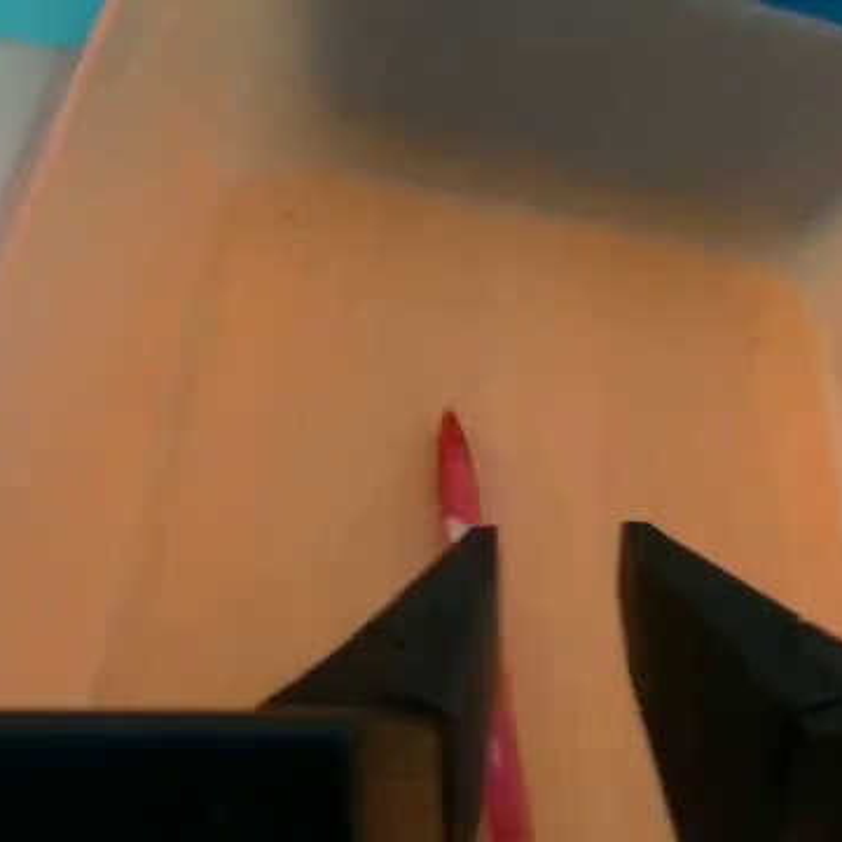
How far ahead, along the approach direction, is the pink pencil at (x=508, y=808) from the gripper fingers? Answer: Roughly 9 mm.
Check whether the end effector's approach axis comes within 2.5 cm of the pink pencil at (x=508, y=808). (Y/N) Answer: N.
